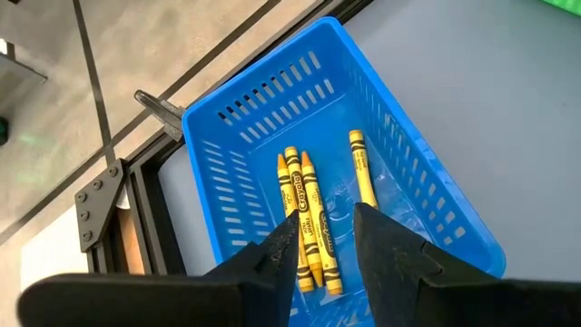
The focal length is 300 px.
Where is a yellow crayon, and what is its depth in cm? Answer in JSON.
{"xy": [331, 276], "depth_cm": 17.1}
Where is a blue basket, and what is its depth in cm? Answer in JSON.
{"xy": [310, 94], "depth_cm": 20.6}
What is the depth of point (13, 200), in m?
1.901
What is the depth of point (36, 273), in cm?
29.8
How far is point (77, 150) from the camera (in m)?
1.756
